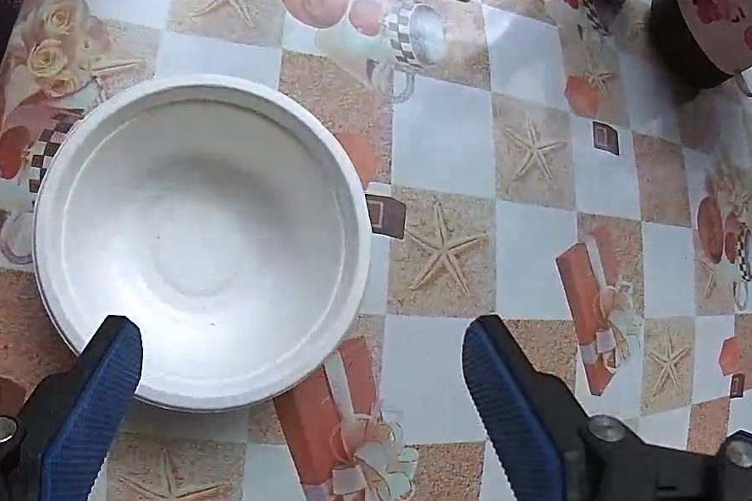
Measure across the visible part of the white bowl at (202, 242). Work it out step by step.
Actual span ≈ 12.9 cm
Edges: (66, 140), (341, 339)
Apparent span = √((341 − 66)² + (339 − 140)²) = 339 px
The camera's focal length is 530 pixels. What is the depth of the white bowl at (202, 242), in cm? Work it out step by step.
Depth = focal length × actual span ÷ apparent span = 530 × 12.9 ÷ 339 = 20.2 cm
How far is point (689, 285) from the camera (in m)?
0.281
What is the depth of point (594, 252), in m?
0.267
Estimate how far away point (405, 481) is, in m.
0.213
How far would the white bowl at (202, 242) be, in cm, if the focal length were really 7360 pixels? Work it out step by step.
Depth = focal length × actual span ÷ apparent span = 7360 × 12.9 ÷ 339 = 280.1 cm
